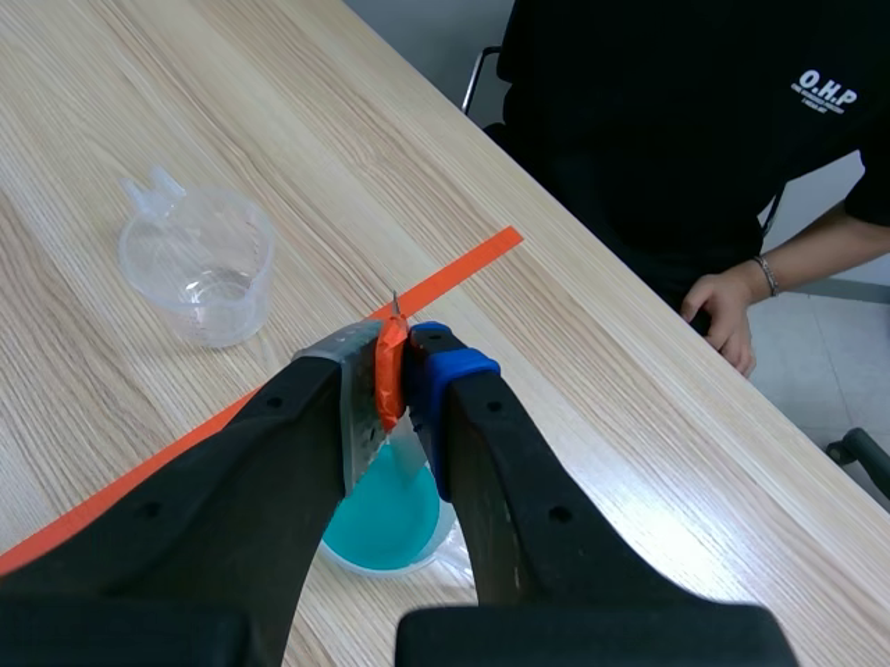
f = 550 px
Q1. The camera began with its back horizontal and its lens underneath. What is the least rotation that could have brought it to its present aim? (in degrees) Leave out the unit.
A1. 28

